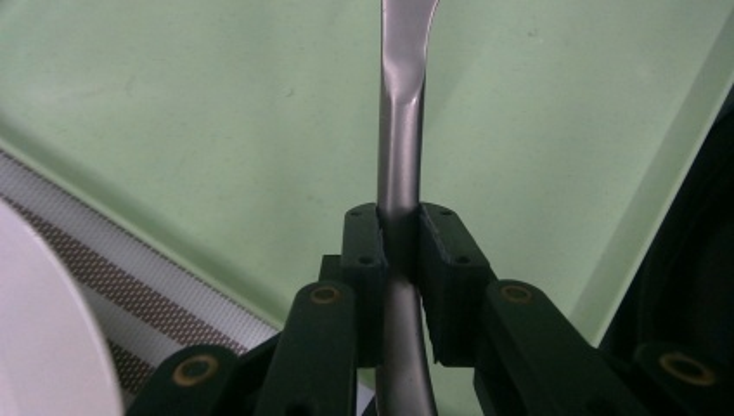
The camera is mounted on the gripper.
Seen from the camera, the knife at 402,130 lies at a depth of 91 millimetres.
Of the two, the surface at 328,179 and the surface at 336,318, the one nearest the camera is the surface at 336,318.
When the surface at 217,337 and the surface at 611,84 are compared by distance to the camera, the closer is the surface at 217,337.
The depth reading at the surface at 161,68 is 144 millimetres.
